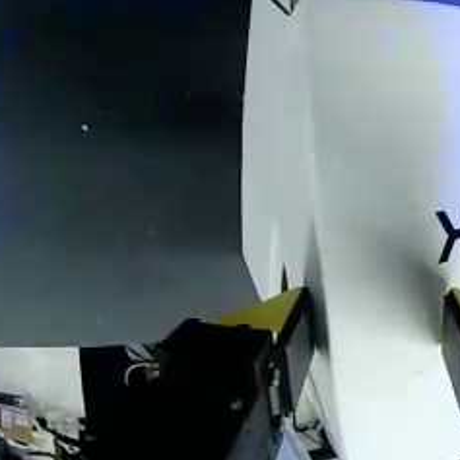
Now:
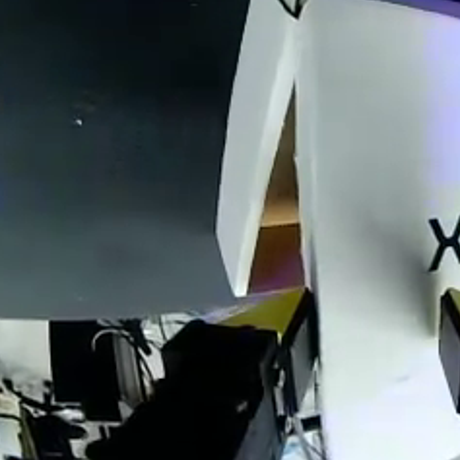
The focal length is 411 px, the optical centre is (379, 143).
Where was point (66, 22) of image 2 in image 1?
[72, 40]
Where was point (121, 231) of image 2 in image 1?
[141, 253]
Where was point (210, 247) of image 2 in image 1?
[238, 267]
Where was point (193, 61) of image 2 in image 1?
[201, 72]
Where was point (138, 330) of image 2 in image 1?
hidden
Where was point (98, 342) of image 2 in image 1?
[130, 376]
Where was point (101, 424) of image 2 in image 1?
hidden
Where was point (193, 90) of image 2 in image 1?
[203, 102]
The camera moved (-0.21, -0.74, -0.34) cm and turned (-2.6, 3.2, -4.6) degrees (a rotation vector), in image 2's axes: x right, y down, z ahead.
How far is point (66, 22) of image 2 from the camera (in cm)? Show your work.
Match in image 1: (72, 40)
Lens distortion: too large to triangulate
Depth by eye ≈ 10.0 cm
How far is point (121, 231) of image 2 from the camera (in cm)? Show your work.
Match in image 1: (141, 253)
Lens distortion: too large to triangulate
Depth by eye ≈ 17.5 cm
